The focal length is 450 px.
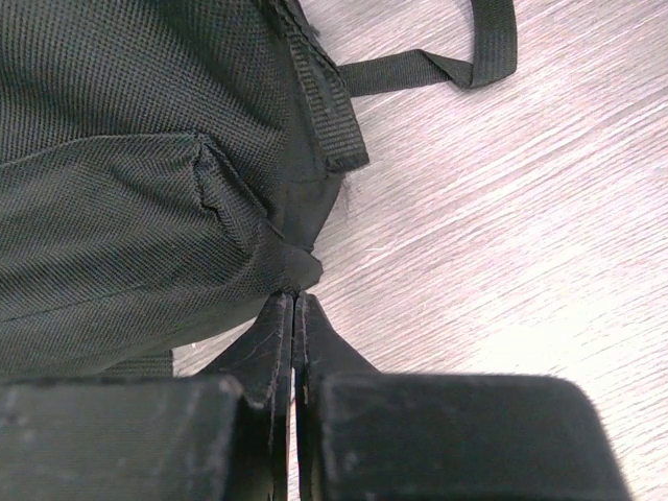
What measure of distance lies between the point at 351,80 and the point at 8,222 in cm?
23.1

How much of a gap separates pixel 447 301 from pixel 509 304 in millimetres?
35

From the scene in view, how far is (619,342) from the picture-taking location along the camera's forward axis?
0.253 m

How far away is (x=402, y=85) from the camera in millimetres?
301

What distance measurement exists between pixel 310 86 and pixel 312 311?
0.102m

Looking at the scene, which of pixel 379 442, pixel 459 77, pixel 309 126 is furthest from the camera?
pixel 459 77

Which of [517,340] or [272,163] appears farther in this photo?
[517,340]

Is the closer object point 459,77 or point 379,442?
point 379,442

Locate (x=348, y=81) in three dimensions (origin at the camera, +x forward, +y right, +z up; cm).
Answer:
(30.7, 0.9, 11.4)

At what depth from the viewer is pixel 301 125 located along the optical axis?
179mm

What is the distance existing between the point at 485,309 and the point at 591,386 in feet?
0.218

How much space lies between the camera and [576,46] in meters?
0.291

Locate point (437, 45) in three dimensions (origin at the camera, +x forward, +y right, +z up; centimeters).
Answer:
(30.4, 6.9, 13.6)

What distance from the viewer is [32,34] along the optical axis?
0.365 ft

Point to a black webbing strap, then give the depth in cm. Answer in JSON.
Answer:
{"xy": [475, 57], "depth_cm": 29.4}

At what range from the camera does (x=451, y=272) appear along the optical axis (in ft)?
0.898

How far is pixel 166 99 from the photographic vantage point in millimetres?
133

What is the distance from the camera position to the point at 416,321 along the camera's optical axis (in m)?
0.271
